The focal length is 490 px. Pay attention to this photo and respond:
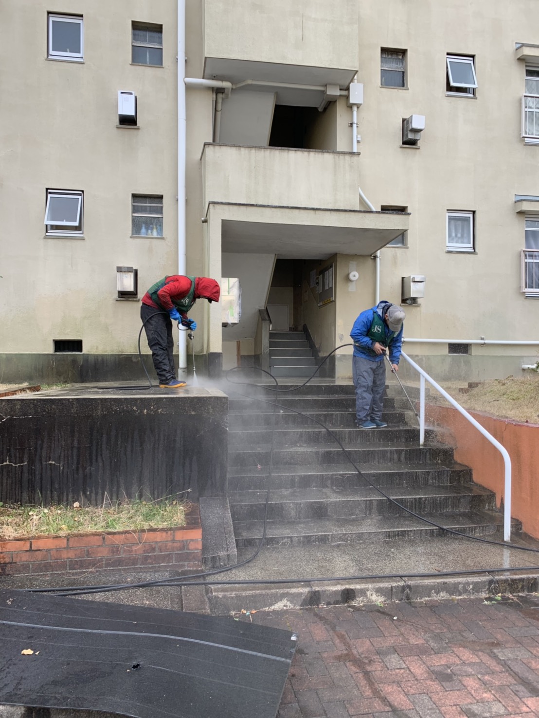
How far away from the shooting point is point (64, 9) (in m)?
8.41

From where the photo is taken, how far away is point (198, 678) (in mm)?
2287

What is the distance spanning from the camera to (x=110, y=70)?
8578mm

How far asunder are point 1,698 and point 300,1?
383 inches

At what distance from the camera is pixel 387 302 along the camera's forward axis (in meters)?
6.06

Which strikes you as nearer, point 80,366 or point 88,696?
point 88,696

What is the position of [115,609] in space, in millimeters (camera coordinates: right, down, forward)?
(-913, 1483, 2895)

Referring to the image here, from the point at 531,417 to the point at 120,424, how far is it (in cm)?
393

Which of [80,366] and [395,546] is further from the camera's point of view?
[80,366]

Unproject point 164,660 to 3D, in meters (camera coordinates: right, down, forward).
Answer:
(-0.51, 1.48, 2.39)

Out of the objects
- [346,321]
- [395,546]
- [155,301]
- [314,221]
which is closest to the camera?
[395,546]

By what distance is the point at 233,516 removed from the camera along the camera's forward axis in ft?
14.5

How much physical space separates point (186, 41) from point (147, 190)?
2.74m

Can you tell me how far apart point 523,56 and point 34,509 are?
1150cm

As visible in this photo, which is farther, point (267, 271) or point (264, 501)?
point (267, 271)

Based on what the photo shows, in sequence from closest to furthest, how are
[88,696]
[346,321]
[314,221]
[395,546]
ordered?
[88,696] < [395,546] < [314,221] < [346,321]

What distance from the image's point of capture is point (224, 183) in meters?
7.89

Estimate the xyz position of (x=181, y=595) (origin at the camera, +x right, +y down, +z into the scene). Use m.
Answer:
(-0.57, 1.53, 3.16)

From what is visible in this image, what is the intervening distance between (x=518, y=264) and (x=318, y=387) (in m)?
5.48

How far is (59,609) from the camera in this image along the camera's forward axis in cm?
283

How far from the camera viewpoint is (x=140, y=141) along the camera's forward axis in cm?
863

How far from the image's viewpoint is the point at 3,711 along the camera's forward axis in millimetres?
2053

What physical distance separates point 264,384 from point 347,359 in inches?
85.0
